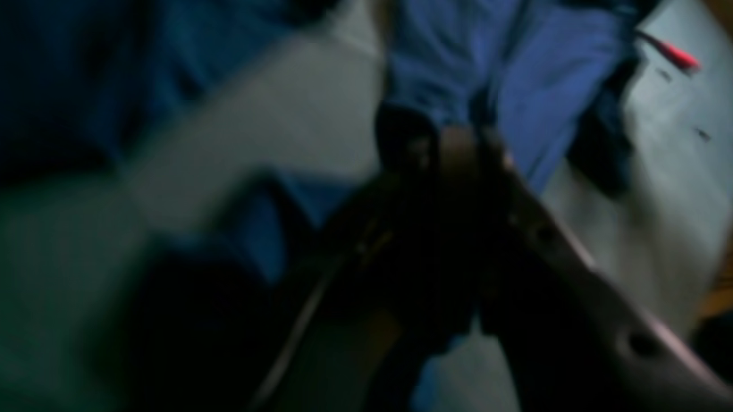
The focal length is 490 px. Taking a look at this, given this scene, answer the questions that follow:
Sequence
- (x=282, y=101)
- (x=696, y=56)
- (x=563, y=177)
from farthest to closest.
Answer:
(x=696, y=56) > (x=563, y=177) > (x=282, y=101)

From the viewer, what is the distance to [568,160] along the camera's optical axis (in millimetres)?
395

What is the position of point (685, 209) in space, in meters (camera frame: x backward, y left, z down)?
(-0.461, -0.333, 0.004)

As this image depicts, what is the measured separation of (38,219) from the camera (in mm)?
200

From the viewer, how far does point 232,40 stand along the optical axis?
10.79 inches

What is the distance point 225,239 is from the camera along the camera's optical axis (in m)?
0.23

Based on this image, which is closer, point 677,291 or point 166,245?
point 166,245

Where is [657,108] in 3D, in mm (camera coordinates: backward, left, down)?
(-542, -355, -120)

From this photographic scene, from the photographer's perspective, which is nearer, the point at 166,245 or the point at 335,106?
the point at 166,245

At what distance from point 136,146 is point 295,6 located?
0.14 metres

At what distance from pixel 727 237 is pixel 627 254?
0.713ft

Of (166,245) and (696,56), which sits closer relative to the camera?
(166,245)

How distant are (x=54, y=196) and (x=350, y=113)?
0.15 m

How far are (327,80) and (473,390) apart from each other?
19.6 cm

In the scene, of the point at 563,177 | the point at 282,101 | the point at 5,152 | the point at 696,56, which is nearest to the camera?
the point at 5,152

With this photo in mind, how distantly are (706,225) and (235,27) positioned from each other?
490mm

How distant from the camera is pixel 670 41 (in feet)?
2.25

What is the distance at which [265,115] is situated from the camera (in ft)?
0.88

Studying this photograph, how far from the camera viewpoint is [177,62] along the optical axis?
251mm

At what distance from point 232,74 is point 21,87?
3.44 inches

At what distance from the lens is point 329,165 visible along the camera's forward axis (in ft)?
0.89

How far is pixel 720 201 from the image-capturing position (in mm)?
515

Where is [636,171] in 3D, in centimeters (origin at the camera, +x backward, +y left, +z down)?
(-44.4, -26.6, -3.5)
